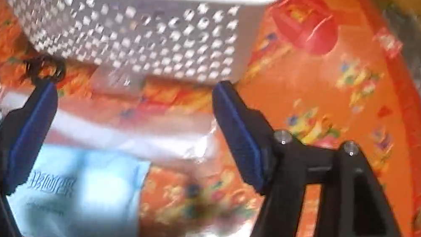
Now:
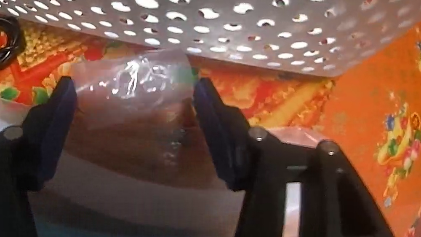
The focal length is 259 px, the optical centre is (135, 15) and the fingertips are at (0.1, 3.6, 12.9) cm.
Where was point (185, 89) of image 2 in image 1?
[137, 91]
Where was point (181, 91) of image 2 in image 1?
[135, 92]
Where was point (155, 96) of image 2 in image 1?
[119, 92]
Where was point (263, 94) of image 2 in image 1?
[182, 95]
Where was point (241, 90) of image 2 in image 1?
[168, 92]
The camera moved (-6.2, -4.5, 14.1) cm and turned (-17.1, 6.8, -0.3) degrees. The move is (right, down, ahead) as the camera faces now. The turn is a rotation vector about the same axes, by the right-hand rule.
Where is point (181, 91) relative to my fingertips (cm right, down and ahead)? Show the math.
Same point in image 1: (135, 92)
Lens distortion: small
Corrected for the turn = (135, 92) rotated by (17.1, -6.8, 0.3) degrees = (104, 13)
Shift in y = 13 - 91 = -78 px
Pixels from centre = 13 - 15 = -2 px
Depth = (focal length * move down - pixels from centre * move ahead) / shift = (259 * (-4.5) - (-2) * 14.1) / (-78) = (-1165.5 - (-28.2)) / (-78) = -1137.3 / (-78) = 14.6 cm
Right of the camera ≈ 2.7 cm
Down from the camera ≈ 4.5 cm
Offset = (right, down, depth) - fingertips = (2.7, 4.5, 14.6) - (0.1, 3.6, 12.9) = (2.6, 0.9, 1.7) cm
Between the fingers? maybe
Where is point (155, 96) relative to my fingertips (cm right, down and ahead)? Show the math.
Same point in image 1: (119, 92)
Lens distortion: small
Corrected for the turn = (119, 92) rotated by (17.1, -6.8, 0.3) degrees = (89, 13)
Shift in y = 13 - 96 = -83 px
Pixels from centre = 13 - 15 = -2 px
Depth = (focal length * move down - pixels from centre * move ahead) / shift = (259 * (-4.5) - (-2) * 14.1) / (-83) = (-1165.5 - (-28.2)) / (-83) = -1137.3 / (-83) = 13.7 cm
Right of the camera ≈ 1.1 cm
Down from the camera ≈ 4.5 cm
Offset = (right, down, depth) - fingertips = (1.1, 4.5, 13.7) - (0.1, 3.6, 12.9) = (1.0, 0.9, 0.8) cm
Between the fingers? maybe
